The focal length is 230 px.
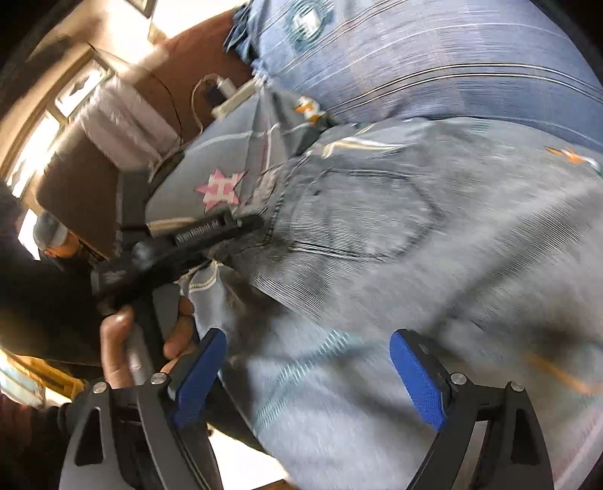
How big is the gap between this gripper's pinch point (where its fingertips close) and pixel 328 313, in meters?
0.04

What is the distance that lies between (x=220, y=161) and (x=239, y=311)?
321mm

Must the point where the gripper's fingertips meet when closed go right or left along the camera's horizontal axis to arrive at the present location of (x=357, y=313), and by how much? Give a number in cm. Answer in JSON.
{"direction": "right", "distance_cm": 3.6}

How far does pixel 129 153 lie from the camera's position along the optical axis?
1.417ft

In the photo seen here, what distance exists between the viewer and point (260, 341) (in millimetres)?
194

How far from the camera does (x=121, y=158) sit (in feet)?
1.39

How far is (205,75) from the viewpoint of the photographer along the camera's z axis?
471mm

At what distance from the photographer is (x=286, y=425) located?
0.462 feet

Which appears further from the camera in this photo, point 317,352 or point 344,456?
point 317,352

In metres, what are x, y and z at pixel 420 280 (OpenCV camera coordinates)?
(0.075, 0.012, 0.136)

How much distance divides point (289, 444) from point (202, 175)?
0.44 m

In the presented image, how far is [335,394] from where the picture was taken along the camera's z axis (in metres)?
0.14

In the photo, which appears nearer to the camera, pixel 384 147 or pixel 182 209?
pixel 384 147

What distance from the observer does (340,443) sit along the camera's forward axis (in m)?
0.11

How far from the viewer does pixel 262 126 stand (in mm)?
415

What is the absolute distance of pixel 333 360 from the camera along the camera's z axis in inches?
5.87

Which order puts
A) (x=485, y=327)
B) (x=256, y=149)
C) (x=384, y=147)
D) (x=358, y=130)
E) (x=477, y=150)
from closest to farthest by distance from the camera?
(x=485, y=327) → (x=477, y=150) → (x=384, y=147) → (x=358, y=130) → (x=256, y=149)

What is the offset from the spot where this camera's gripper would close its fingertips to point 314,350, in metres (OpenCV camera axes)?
(0.005, 0.027, 0.032)

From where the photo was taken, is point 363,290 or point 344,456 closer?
point 344,456

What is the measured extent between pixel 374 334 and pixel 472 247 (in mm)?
83

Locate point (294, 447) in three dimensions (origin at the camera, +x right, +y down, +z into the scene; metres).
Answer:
(-0.007, 0.130, 0.124)

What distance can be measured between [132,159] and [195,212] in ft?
1.09

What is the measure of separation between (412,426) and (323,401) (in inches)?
2.49

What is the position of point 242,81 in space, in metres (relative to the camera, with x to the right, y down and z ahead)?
(-0.191, -0.559, 0.531)

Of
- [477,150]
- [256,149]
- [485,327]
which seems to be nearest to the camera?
[485,327]

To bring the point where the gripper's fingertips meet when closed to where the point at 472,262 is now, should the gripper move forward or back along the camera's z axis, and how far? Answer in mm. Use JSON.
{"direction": "back", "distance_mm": 24}

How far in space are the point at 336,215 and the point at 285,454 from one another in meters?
0.20
